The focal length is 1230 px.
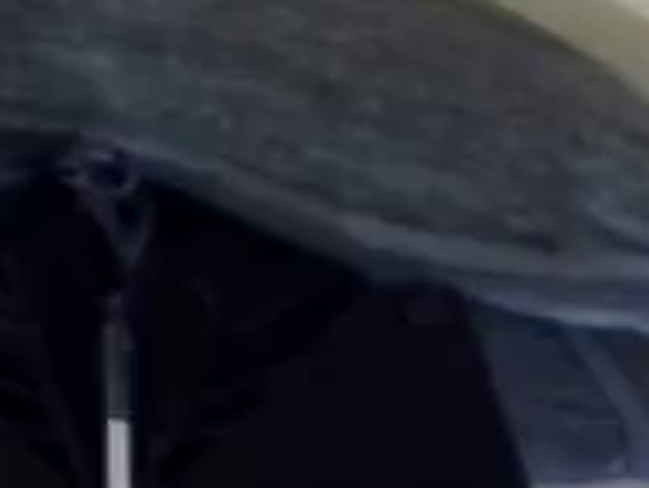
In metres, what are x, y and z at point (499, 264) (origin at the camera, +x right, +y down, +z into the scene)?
(0.024, 0.003, 0.186)

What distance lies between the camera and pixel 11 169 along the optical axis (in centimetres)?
18.1

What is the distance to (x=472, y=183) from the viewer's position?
0.627 ft

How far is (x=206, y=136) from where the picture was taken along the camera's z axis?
0.182 m

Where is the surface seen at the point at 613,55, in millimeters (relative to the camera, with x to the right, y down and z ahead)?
(53, -36, 242)

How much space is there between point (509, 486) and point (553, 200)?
80mm

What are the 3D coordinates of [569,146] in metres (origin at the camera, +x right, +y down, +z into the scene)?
(0.037, -0.016, 0.200)

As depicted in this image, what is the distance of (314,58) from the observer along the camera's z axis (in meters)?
0.196

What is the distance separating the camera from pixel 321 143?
18.7 centimetres

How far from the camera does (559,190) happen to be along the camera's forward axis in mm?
196

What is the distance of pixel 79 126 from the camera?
0.179 metres

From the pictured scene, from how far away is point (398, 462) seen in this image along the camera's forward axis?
0.122 m

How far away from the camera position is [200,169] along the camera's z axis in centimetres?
17.7
